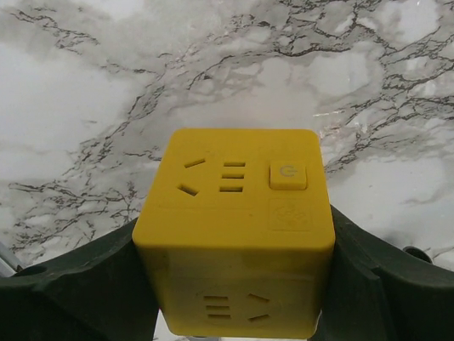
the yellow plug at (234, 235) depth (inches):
3.8
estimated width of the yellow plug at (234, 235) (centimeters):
5.9
